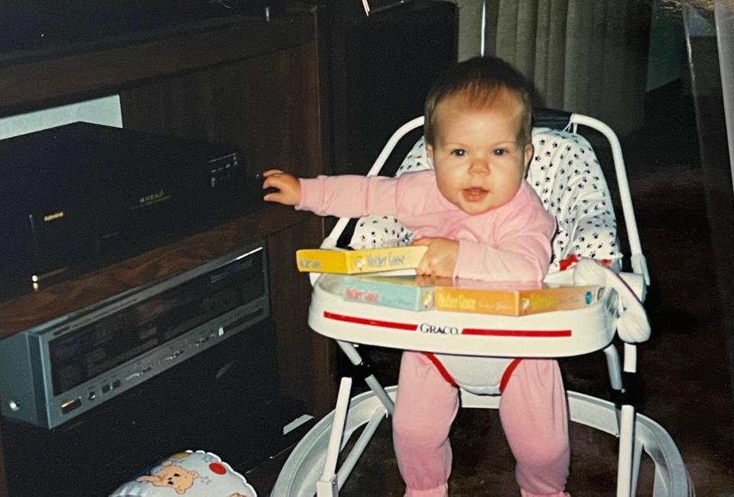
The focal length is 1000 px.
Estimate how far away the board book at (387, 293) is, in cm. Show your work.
Opposite edges: (342, 292), (432, 294)
Actual span ≈ 11.0 cm
Apparent span = sqrt((432 - 342)^2 + (294 - 292)^2) = 90 px
Depth = focal length * actual span / apparent span = 1000 * 11.0 / 90 = 122.2 cm
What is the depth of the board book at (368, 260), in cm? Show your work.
Opposite edges: (295, 262), (422, 258)
Actual span ≈ 16.0 cm
Apparent span = sqrt((422 - 295)^2 + (262 - 258)^2) = 127 px
Depth = focal length * actual span / apparent span = 1000 * 16.0 / 127 = 126.0 cm
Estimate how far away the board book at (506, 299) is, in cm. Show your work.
Opposite edges: (433, 301), (596, 301)
Actual span ≈ 19.1 cm
Apparent span = 596 - 433 = 163 px
Depth = focal length * actual span / apparent span = 1000 * 19.1 / 163 = 117.2 cm
